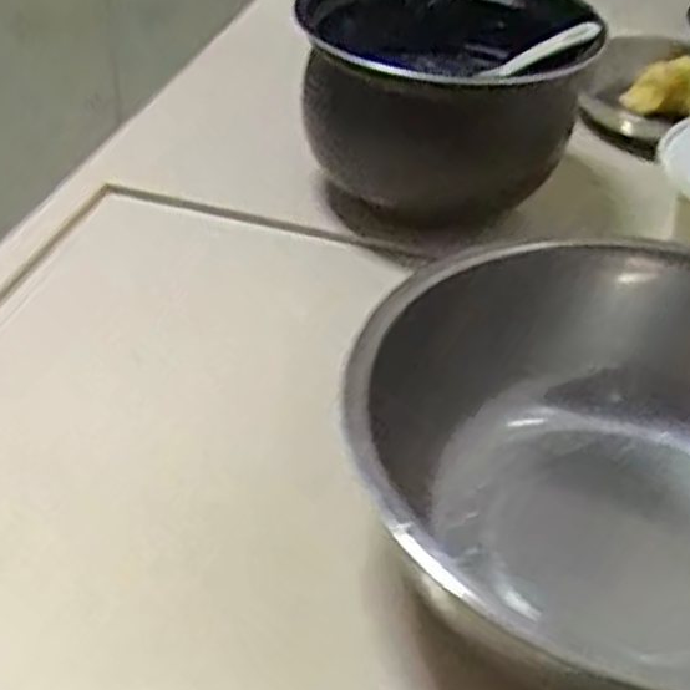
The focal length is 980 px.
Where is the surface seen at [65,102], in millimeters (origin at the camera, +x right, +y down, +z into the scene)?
(-486, -421, 1714)

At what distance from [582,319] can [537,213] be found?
0.408m

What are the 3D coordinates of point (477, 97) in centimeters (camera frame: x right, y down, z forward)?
(8.1, -15.1, 61.3)

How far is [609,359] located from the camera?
0.539 metres

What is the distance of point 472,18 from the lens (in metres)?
0.735

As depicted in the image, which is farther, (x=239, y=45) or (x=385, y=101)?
(x=239, y=45)

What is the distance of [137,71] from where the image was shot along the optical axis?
162.3 cm

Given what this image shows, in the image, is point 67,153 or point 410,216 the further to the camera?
point 67,153

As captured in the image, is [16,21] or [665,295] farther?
[16,21]

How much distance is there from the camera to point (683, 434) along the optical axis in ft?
1.761

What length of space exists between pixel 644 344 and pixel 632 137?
34.1 cm

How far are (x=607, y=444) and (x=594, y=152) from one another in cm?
35.1

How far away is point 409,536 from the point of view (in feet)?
1.204

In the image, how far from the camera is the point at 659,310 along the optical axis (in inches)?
20.56

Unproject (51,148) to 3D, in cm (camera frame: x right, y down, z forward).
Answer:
(-52.7, -35.2, 176.7)

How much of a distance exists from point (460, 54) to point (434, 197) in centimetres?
13.2

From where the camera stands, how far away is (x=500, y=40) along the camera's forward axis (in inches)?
28.71

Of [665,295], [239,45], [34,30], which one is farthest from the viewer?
[34,30]

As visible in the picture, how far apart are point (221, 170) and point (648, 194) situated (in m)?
1.000

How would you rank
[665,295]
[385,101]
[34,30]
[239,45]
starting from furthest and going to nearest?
[34,30], [239,45], [385,101], [665,295]

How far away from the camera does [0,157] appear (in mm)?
1848

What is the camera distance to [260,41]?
1510 millimetres

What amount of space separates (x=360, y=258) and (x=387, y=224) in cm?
3.4
